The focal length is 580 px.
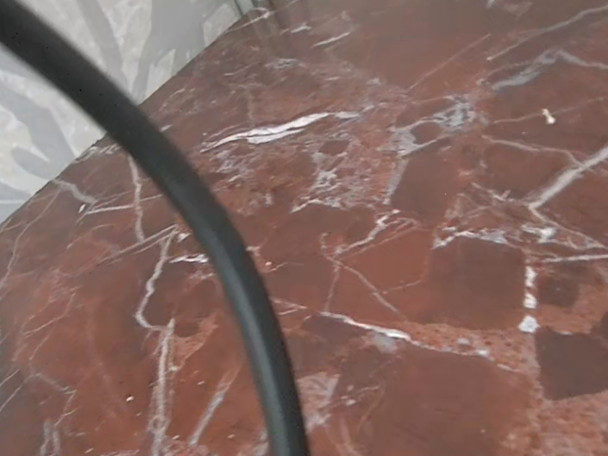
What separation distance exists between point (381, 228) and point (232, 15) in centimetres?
49.6

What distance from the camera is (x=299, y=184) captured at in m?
0.321

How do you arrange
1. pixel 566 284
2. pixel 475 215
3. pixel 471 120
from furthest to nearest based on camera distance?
pixel 471 120
pixel 475 215
pixel 566 284

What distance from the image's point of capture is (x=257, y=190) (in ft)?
1.107

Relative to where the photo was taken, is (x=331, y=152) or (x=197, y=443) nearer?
(x=197, y=443)

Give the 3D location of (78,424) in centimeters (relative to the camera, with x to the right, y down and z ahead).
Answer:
(-10.2, 8.3, 25.8)

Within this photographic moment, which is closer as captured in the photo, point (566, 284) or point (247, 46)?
point (566, 284)

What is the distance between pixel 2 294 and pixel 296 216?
0.741 ft

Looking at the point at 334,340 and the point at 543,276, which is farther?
the point at 334,340

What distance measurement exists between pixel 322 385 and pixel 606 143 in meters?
0.146

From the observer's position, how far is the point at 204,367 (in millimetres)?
247

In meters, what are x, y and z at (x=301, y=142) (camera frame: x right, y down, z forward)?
(-0.002, -0.047, 0.355)

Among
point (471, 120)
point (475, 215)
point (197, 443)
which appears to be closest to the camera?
point (197, 443)

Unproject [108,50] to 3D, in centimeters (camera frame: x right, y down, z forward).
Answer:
(-20.2, -16.9, 60.3)

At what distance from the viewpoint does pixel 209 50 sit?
22.72 inches

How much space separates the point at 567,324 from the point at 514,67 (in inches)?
6.53

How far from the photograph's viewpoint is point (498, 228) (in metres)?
0.231

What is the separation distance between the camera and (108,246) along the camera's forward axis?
372mm

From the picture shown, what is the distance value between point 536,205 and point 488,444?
0.321 feet

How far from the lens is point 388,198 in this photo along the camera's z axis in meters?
0.276

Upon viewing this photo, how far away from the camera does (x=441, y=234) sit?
243 mm

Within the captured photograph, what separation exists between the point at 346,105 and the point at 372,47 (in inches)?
2.61

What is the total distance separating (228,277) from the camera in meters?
0.068
